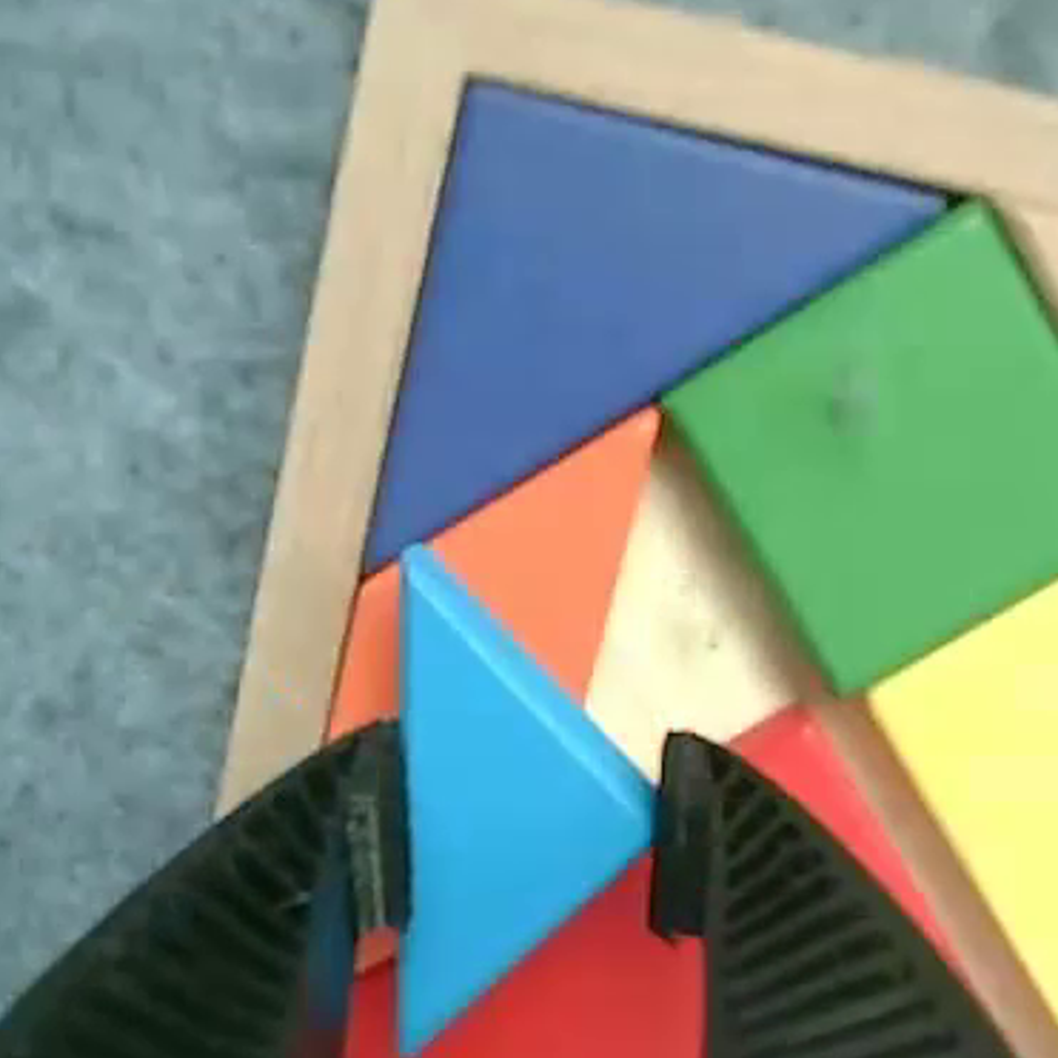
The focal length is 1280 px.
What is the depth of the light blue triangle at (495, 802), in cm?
11.7
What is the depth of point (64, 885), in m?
0.146
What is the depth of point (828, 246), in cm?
12.1
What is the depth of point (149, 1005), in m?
0.087
